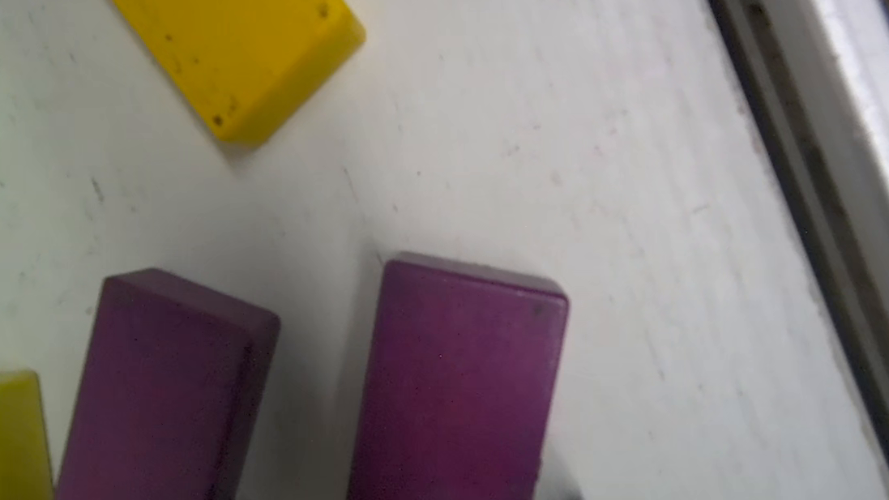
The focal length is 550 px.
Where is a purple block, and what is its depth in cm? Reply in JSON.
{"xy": [468, 326], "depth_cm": 8.6}
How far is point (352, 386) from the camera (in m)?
0.104
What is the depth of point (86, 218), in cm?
10.9
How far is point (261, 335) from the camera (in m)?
0.096
